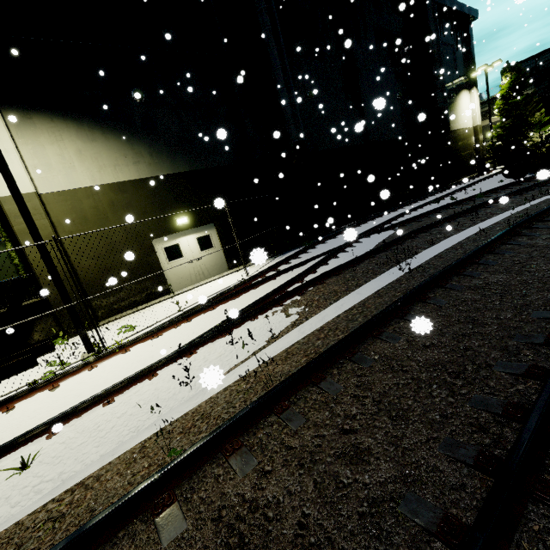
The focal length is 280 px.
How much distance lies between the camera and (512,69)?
26.4m

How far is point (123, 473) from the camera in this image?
9.91 ft

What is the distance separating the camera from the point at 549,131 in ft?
88.4

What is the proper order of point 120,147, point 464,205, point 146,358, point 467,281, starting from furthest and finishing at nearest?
1. point 464,205
2. point 120,147
3. point 146,358
4. point 467,281

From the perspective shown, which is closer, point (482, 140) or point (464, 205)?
point (464, 205)

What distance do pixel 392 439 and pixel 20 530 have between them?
12.3 ft

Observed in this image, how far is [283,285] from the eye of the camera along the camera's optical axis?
7.43 m

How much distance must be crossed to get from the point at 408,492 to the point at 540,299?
3.63 m

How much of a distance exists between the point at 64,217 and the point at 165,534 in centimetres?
1117

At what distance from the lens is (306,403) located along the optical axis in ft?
10.5

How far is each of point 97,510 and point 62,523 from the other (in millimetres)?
359

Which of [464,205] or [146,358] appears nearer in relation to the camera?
[146,358]

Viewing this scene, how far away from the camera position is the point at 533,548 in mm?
1566

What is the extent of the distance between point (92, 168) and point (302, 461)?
12.2m

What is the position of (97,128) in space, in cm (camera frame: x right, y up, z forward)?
(-680, 561, 1053)

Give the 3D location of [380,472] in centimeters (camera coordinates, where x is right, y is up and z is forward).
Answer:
(85, -160, 223)

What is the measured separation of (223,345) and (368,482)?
354 centimetres

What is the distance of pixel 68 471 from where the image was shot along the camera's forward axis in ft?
10.7

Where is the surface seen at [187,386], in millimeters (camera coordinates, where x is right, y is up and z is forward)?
(-1383, -1764, 4359)

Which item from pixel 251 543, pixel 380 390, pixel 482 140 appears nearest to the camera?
pixel 251 543

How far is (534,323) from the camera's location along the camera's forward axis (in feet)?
11.4

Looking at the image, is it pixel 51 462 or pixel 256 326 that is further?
pixel 256 326

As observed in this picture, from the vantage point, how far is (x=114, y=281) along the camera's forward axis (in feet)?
21.3
